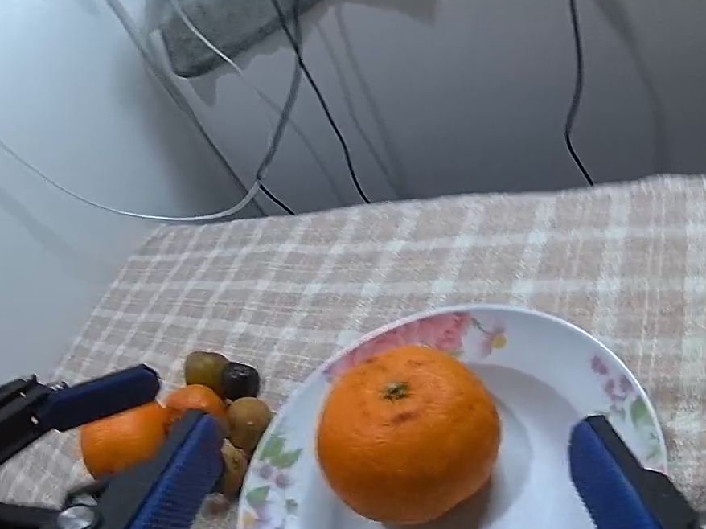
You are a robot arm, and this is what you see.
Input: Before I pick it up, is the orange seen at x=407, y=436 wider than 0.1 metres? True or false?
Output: False
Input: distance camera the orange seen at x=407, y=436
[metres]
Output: ~0.166 metres
